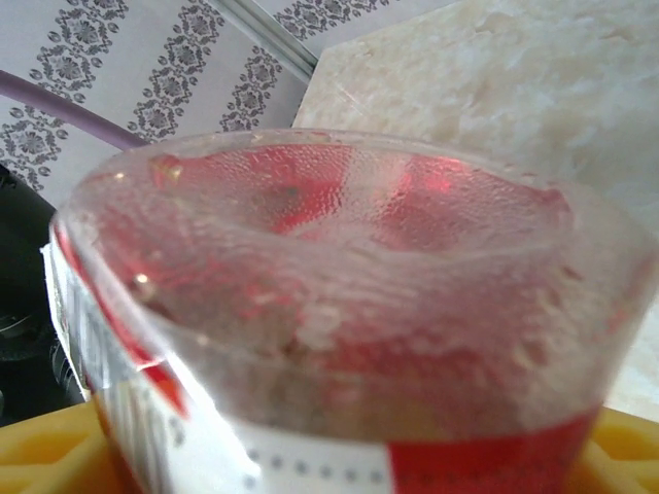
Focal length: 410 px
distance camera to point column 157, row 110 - 0.662 m
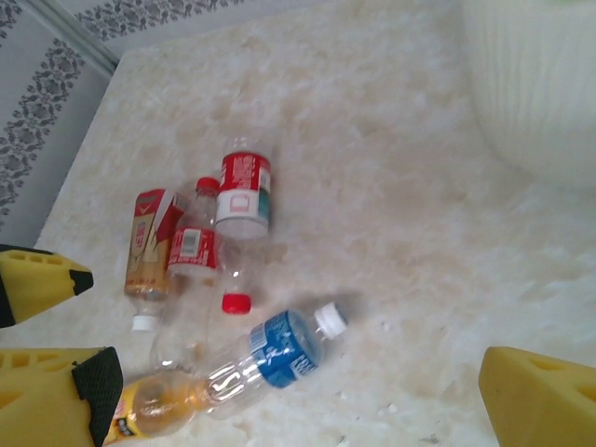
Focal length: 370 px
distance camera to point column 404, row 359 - 0.342 m
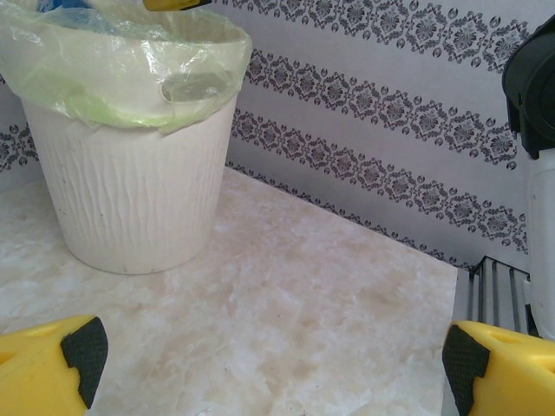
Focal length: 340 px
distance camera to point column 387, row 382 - 0.392 m
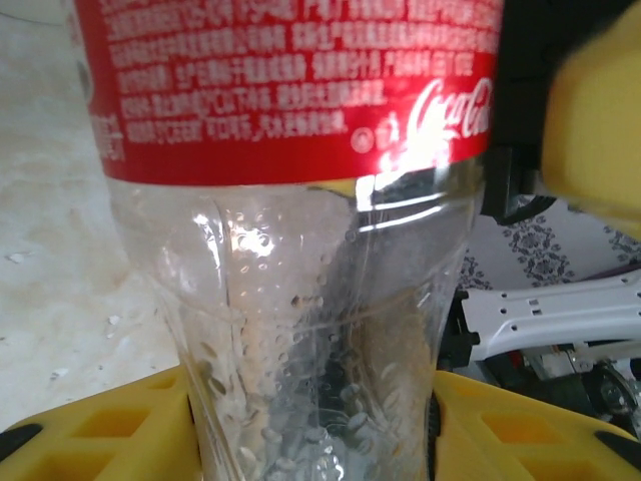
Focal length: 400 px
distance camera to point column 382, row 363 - 0.068 m
